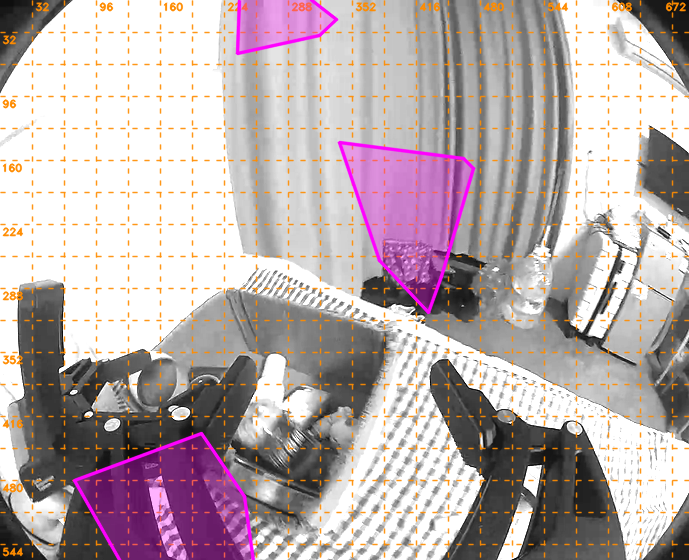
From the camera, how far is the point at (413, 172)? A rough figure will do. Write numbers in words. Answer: fifty-seven inches
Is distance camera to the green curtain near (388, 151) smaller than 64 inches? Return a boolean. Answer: true
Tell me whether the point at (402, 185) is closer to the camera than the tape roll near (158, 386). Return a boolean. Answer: false
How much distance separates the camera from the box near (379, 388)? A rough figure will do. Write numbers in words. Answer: nine inches
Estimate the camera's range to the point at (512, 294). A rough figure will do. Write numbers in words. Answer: forty-nine inches
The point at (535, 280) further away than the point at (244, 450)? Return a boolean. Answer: true
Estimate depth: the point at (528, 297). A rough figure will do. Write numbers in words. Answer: forty-five inches
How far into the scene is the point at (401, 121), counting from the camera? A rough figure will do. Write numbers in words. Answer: forty-six inches
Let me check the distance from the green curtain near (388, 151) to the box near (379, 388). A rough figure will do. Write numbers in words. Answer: fifty inches
